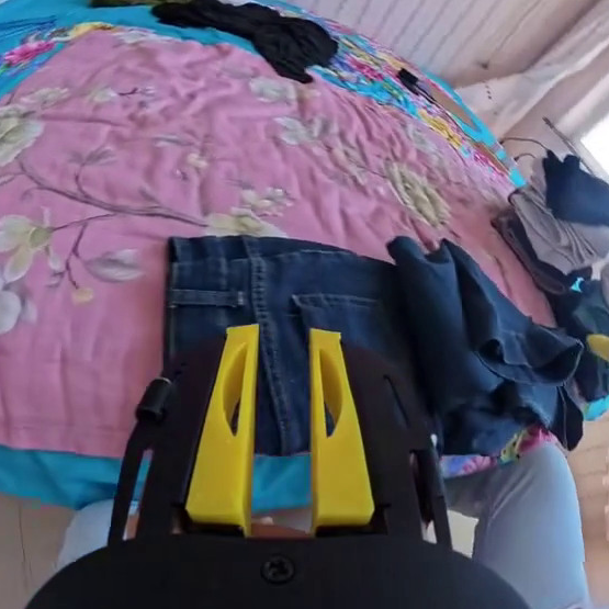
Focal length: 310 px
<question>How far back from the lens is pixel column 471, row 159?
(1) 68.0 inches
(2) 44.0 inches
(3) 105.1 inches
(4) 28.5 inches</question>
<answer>2</answer>
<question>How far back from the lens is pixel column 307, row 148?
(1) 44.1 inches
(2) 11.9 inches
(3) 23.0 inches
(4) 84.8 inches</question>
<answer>3</answer>
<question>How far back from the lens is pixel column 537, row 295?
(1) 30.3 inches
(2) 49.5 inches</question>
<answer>1</answer>
